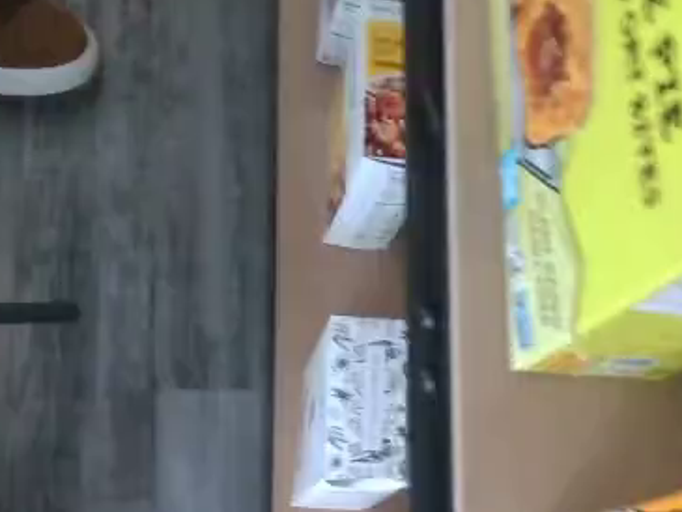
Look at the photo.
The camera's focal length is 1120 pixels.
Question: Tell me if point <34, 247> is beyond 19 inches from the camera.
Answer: yep

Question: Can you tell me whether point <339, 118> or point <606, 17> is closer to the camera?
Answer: point <606, 17>

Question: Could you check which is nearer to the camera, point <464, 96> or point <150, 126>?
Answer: point <464, 96>

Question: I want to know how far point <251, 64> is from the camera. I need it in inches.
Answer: 46.1

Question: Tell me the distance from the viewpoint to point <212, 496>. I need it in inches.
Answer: 40.2

